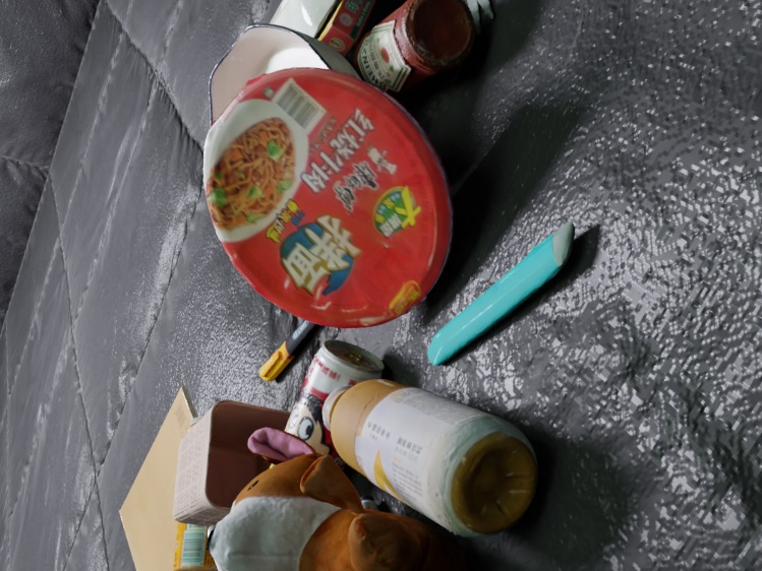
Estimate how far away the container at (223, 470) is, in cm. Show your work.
Edge pixels: (245, 403), (193, 523)
Real size across the view ≈ 11.2 cm
Size in pixels = √((245 - 193)² + (523 - 403)²) = 131 px
Focal length ≈ 930 px
Depth = focal length · real size / size in pixels = 930 · 11.2 / 131 = 79.5 cm
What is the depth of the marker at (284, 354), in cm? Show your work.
Edge pixels: (313, 323), (262, 380)
Real size across the view ≈ 6.8 cm
Size in pixels = √((313 - 262)² + (380 - 323)²) = 76 px
Depth = focal length · real size / size in pixels = 930 · 6.8 / 76 = 83.2 cm
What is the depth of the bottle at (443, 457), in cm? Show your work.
Edge pixels: (332, 393), (525, 511)
Real size across the view ≈ 14.0 cm
Size in pixels = √((525 - 332)² + (511 - 393)²) = 226 px
Depth = focal length · real size / size in pixels = 930 · 14.0 / 226 = 57.6 cm
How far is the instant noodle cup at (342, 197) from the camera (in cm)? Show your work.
Edge pixels: (327, 68), (327, 326)
Real size across the view ≈ 18.4 cm
Size in pixels = 326 - 68 = 258 px
Depth = focal length · real size / size in pixels = 930 · 18.4 / 258 = 66.3 cm
